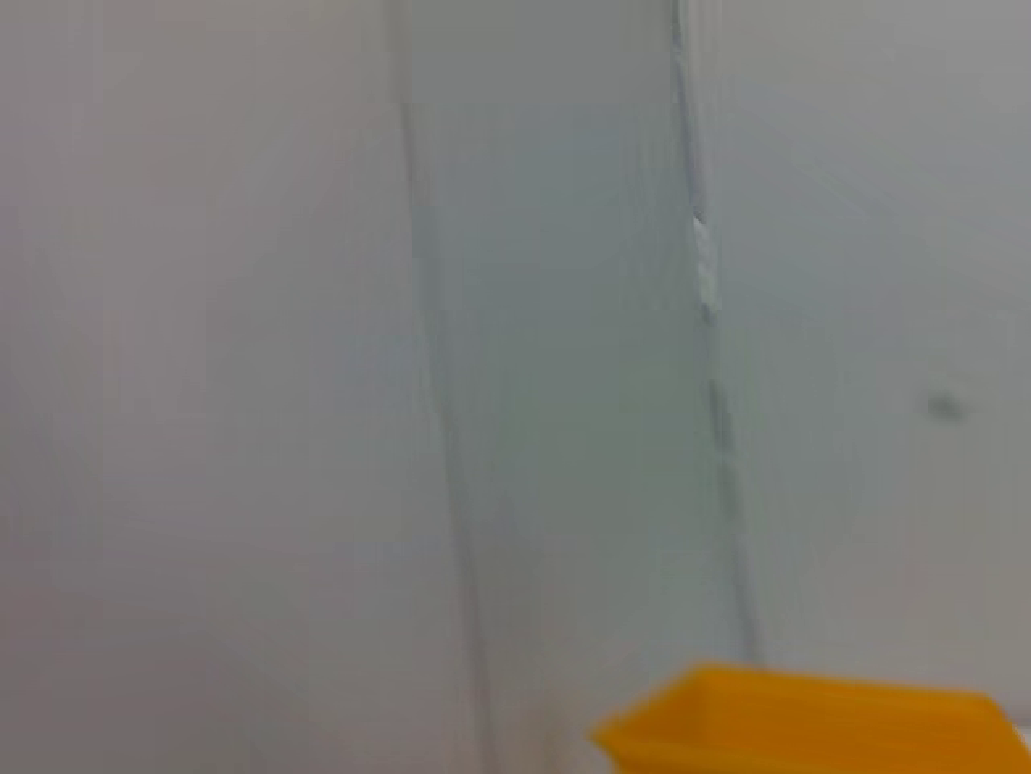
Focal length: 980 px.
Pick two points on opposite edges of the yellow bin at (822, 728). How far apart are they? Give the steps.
True size ≈ 22.2 cm
Edge pixels: (608, 719), (1007, 719)
Apparent size = 1007 − 608 = 399 px
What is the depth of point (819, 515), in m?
0.920
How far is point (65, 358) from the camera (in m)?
0.442
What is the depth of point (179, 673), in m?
0.472
